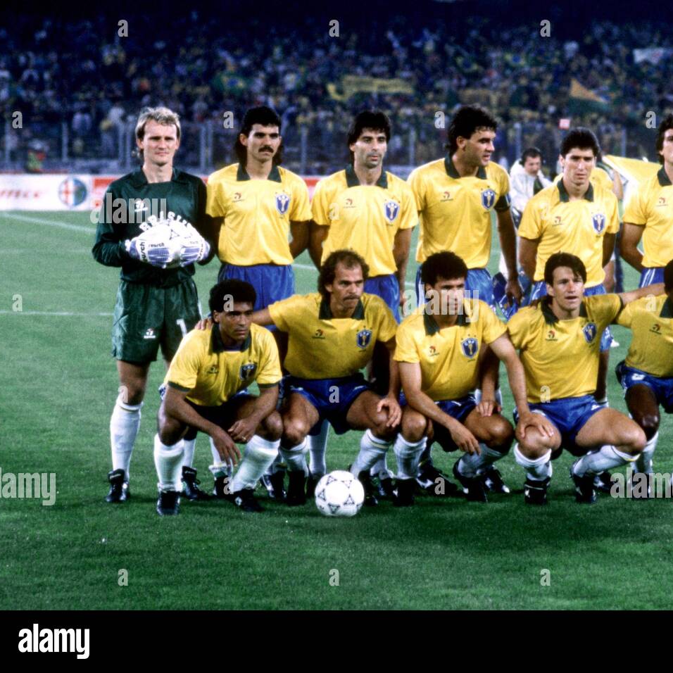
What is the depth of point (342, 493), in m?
6.055
